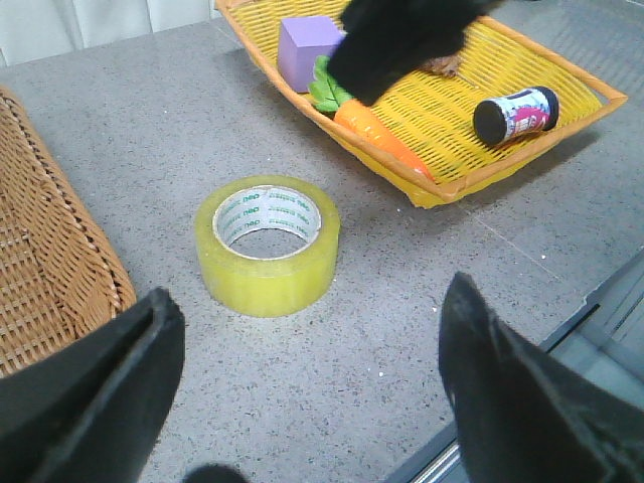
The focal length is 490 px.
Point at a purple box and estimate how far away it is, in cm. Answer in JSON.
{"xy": [307, 37], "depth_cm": 53.7}
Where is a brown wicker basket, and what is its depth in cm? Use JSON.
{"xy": [65, 284], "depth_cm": 34.6}
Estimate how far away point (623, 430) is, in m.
0.066
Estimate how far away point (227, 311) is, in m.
0.373
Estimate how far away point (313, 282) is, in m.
0.363
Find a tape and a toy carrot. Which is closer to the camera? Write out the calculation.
Tape: pixel (260, 287), depth ~ 34.5 cm
Toy carrot: pixel (334, 101), depth ~ 52.5 cm
Depths: 34.5 < 52.5
Answer: tape
